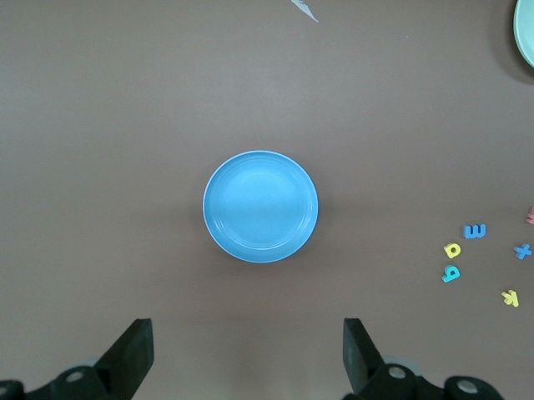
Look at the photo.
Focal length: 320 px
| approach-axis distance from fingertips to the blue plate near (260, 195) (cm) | 41.0 |
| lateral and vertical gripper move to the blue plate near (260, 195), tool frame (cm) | left 0.6, up 4.1 |
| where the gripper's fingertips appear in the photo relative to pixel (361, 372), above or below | above |
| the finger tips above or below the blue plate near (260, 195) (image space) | below |
